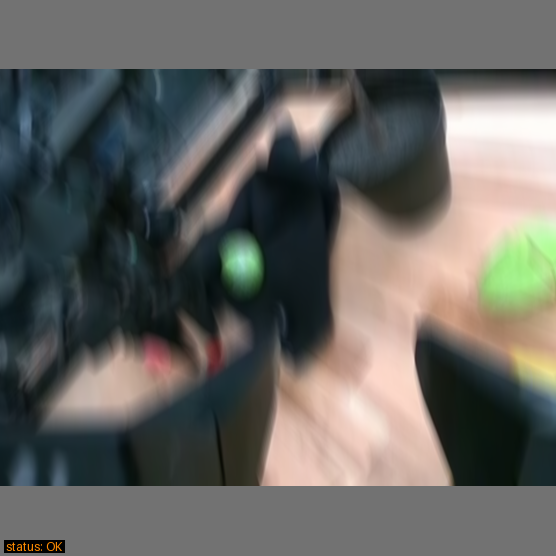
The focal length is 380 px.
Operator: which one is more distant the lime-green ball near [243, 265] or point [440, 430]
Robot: The lime-green ball near [243, 265]
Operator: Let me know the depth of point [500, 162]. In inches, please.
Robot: About 13.4 in
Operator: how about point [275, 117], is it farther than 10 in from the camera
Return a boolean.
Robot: True
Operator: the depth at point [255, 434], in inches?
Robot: About 3.2 in
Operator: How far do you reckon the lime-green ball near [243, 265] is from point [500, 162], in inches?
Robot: About 11.5 in
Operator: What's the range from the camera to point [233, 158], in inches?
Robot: About 27.3 in
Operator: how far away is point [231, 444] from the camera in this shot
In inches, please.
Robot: About 2.6 in
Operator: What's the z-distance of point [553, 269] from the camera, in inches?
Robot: About 9.2 in
